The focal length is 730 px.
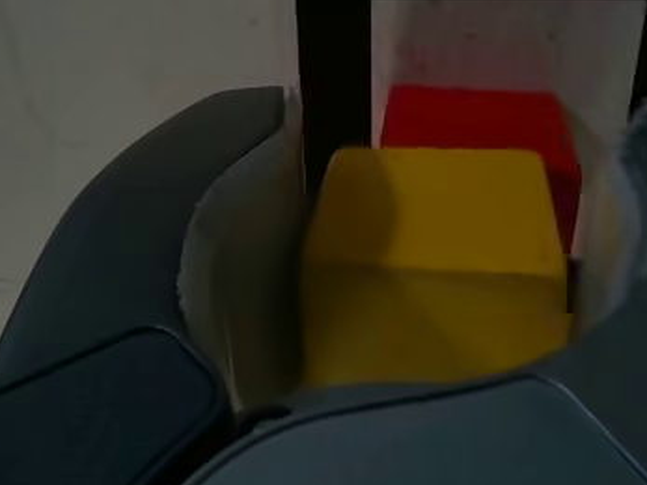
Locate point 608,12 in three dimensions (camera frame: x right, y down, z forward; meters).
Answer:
(0.064, -0.052, 0.162)

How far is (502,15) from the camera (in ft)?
0.544

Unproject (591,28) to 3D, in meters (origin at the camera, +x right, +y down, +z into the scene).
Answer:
(0.061, -0.049, 0.164)

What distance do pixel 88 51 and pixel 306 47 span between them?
59 millimetres

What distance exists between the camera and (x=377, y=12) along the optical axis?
16.9 cm

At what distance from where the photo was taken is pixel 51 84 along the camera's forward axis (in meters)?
0.193

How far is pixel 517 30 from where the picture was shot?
0.548ft

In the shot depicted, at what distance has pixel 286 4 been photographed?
0.172 m

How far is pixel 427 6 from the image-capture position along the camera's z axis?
16.7 cm

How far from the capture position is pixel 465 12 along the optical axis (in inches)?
6.55

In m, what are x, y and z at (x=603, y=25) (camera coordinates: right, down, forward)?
(0.064, -0.049, 0.164)

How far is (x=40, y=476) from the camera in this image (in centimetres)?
6.4

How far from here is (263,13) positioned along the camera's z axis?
0.569 feet
